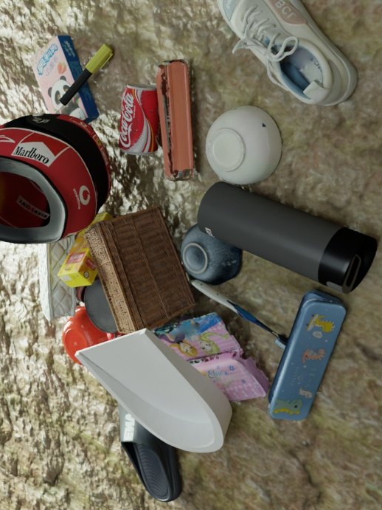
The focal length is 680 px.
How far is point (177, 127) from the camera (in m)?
1.024
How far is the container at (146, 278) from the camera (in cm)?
110.5
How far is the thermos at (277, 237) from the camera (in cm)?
94.8
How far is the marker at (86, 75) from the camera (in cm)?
113.9
